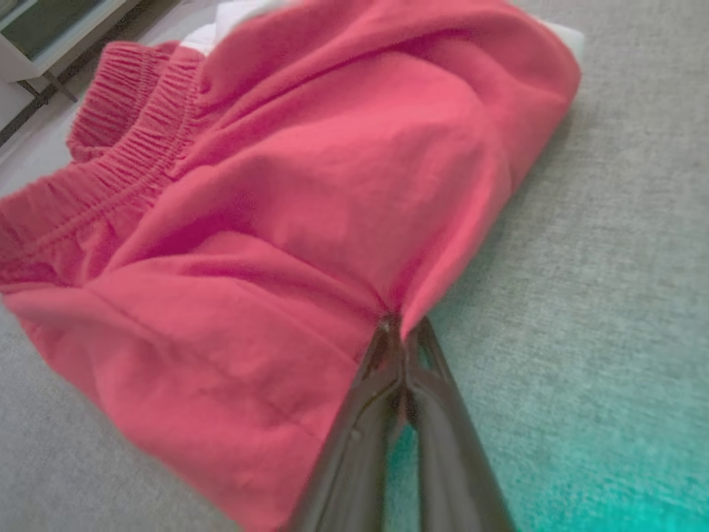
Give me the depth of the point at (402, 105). 104mm
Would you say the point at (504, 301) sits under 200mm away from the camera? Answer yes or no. yes
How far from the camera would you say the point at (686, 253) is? 81mm
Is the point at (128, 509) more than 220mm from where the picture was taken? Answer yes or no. no
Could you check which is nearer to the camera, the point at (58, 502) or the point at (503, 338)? the point at (503, 338)
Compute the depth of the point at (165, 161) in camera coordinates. 141mm
